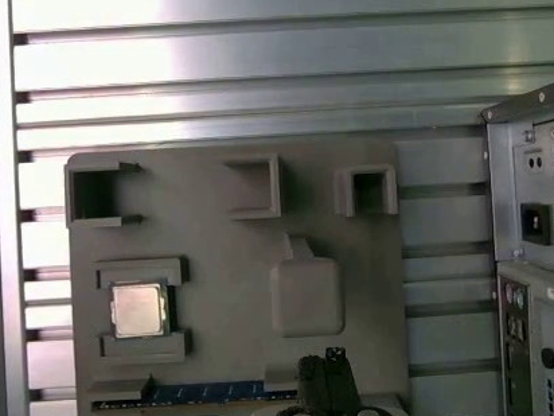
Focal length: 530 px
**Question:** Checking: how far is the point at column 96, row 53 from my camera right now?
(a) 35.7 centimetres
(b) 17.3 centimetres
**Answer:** a

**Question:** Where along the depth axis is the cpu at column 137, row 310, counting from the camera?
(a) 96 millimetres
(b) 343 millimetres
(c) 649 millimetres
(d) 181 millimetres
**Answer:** b

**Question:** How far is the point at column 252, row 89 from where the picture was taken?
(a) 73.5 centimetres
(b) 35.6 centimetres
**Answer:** b

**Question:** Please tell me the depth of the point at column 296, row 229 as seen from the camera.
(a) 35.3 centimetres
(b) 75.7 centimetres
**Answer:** a

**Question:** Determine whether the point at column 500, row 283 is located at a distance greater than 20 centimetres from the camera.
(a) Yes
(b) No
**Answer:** a

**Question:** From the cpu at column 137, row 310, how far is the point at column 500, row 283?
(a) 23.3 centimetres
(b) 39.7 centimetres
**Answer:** a

